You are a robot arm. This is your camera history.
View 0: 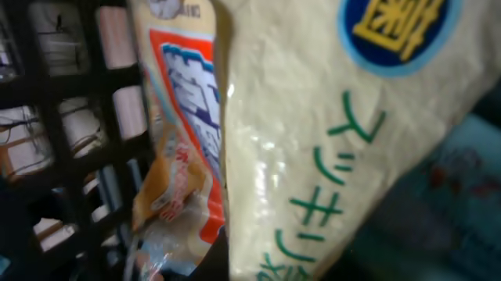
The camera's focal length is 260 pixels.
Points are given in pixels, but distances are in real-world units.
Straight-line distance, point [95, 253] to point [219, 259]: 10.2 centimetres.
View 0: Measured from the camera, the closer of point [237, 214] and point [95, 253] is point [237, 214].
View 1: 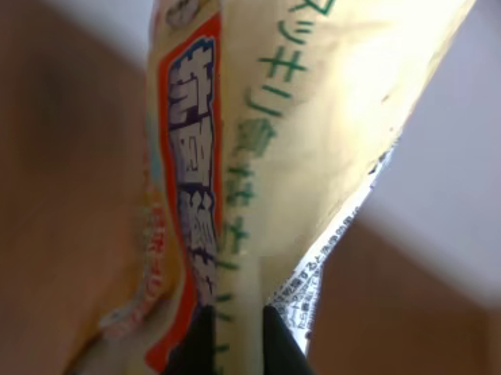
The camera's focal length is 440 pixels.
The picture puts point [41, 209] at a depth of 42.8 centimetres.
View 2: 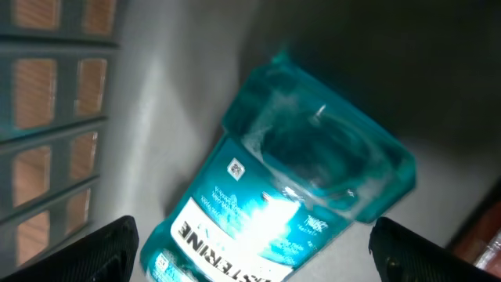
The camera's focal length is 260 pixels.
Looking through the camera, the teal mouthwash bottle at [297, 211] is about 10.6 centimetres away.
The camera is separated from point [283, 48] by 11.9 centimetres.
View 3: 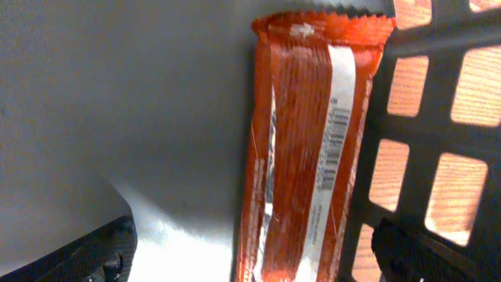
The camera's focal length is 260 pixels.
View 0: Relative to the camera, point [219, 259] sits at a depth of 6.3 centimetres.
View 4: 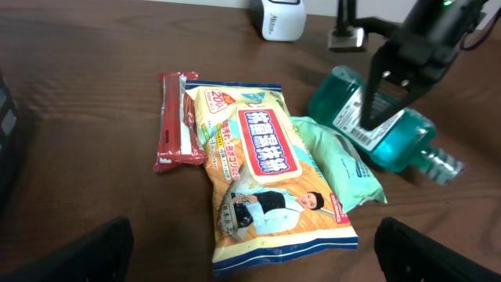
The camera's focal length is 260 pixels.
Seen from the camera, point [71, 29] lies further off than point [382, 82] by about 11.9 centimetres.
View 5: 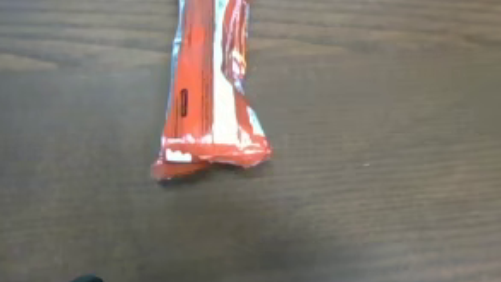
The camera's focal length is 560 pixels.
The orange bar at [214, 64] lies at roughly 27.9 centimetres from the camera.
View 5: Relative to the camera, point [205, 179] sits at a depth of 27.0 centimetres.
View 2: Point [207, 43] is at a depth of 12.4 centimetres.
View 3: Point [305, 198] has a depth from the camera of 10.4 centimetres.
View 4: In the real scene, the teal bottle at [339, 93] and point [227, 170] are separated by 16.7 centimetres, point to point.
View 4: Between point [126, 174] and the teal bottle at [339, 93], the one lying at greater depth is the teal bottle at [339, 93].
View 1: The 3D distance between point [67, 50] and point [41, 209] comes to 18.5 centimetres.
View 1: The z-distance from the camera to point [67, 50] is 48.1 centimetres.
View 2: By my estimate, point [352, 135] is 9.9 centimetres from the camera.
